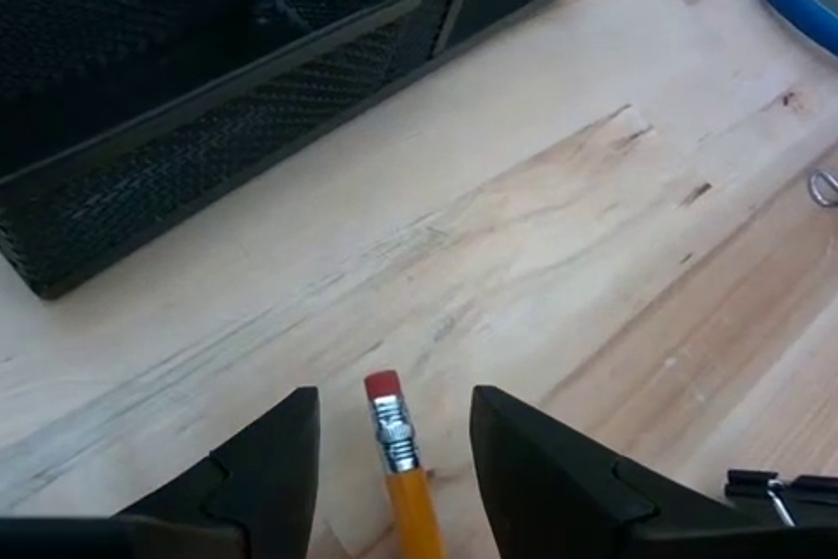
If the robot must leave behind whichever item appears nearer the top of the photo, which of the orange pencil seen at (407, 485) or the red eraser seen at (381, 383) does it take? Return JSON.
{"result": "the orange pencil"}
If you swept your eyes up from the bottom edge of the picture, which of the red eraser seen at (381, 383) or the orange pencil seen at (407, 485) would you come to first? Return JSON.
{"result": "the orange pencil"}
